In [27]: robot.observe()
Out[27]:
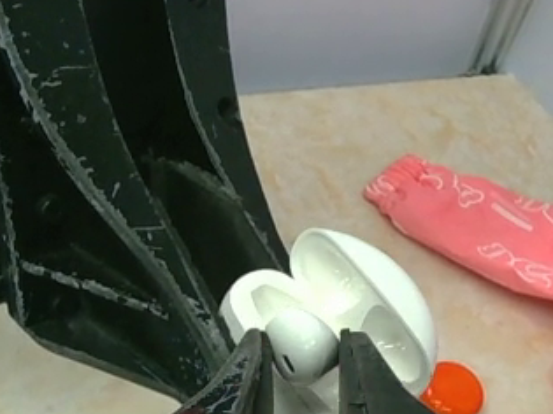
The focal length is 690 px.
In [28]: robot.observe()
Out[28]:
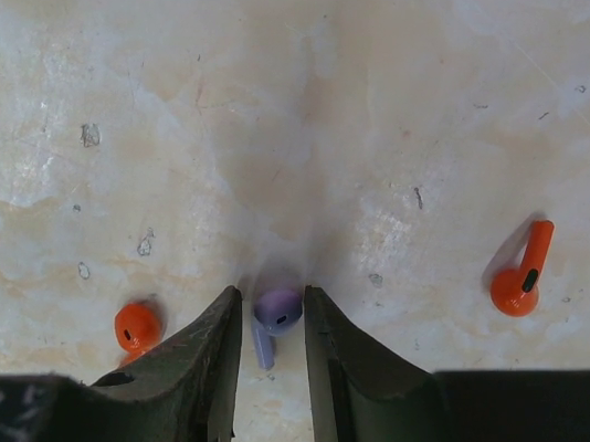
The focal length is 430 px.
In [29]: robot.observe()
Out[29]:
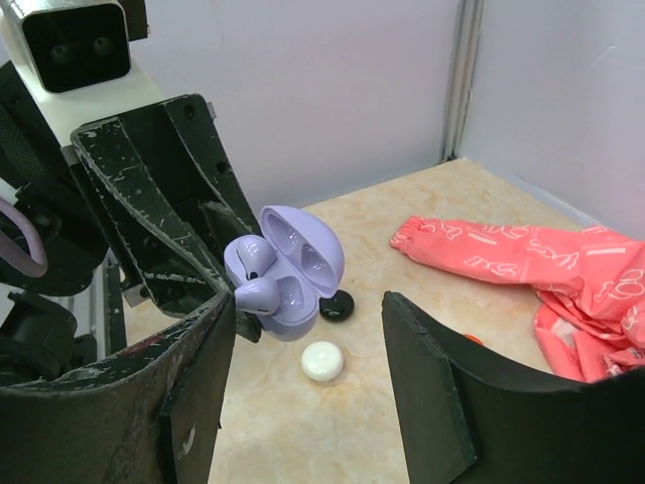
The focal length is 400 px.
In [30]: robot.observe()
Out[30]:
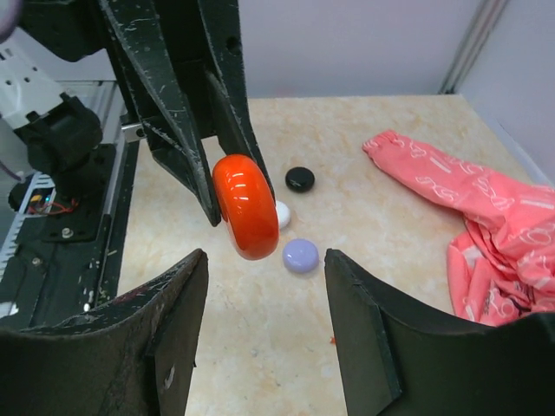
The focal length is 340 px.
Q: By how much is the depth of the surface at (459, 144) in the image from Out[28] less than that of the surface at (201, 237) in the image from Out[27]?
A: 0.063 m
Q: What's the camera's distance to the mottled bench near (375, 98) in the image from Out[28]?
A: roughly 0.131 m
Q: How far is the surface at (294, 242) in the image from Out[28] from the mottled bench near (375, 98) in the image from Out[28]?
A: roughly 0.052 m
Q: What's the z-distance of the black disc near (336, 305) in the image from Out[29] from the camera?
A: roughly 0.519 m
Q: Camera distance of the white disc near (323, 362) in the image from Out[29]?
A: roughly 0.451 m
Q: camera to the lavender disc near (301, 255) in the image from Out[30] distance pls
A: roughly 0.457 m
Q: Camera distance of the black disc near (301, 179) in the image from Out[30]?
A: roughly 0.549 m
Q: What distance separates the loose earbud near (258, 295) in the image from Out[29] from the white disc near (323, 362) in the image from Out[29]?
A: roughly 0.326 m
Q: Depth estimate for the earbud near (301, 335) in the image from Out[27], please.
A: roughly 0.147 m
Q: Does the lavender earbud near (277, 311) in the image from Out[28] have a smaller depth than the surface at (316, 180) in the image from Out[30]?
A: yes
